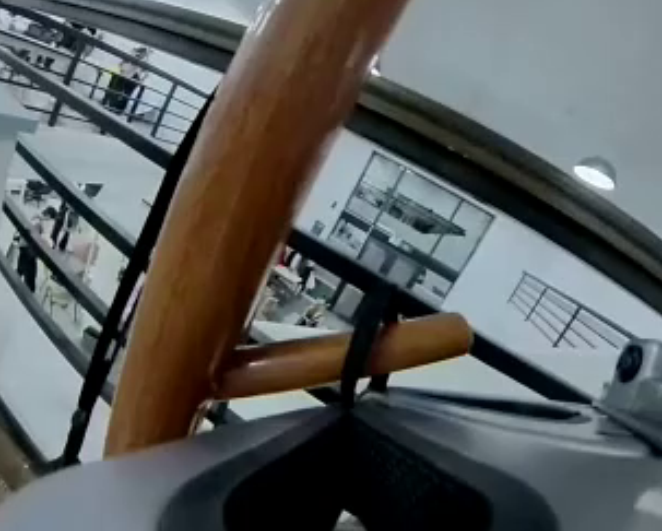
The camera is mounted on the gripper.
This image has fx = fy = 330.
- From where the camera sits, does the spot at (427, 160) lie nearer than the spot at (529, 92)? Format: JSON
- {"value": true}
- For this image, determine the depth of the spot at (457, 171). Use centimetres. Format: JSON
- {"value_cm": 37}
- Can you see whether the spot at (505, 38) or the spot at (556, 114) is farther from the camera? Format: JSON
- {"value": "spot at (556, 114)"}
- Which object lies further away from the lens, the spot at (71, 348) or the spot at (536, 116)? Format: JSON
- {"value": "spot at (536, 116)"}
